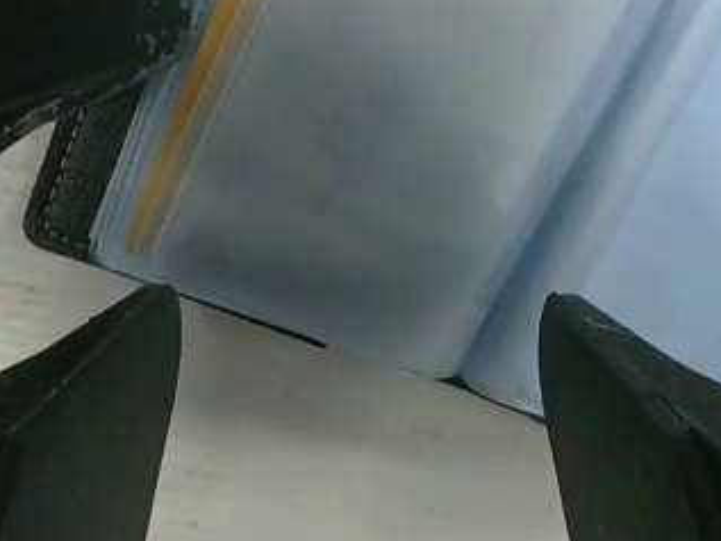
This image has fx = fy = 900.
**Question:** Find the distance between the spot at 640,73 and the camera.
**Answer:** approx. 5.8 inches

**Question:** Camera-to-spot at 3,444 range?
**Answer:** approx. 3.2 inches

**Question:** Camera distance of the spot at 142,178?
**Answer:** approx. 5.7 inches

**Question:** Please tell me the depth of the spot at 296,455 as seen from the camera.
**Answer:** approx. 7.1 inches

